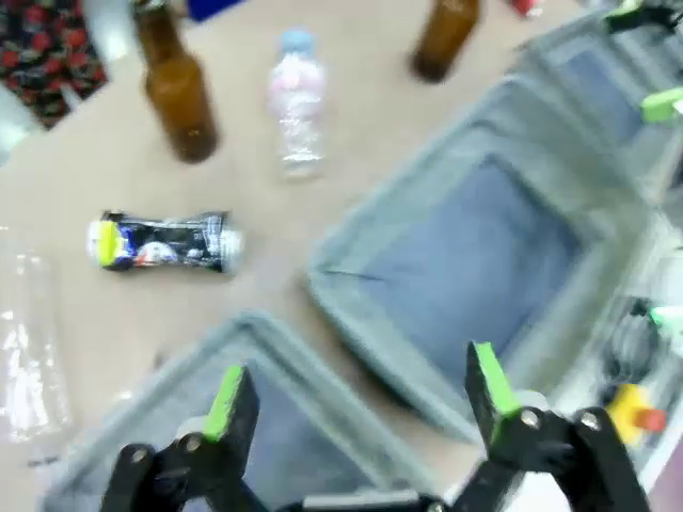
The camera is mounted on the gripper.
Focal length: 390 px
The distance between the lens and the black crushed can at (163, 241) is 29.5 centimeters.
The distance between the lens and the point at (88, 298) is 31.9 centimeters.
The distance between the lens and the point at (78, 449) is 21.3 centimeters.
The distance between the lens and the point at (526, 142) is 37.9 centimeters.
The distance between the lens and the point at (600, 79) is 46.7 centimeters.
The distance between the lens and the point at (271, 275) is 34.9 centimeters.
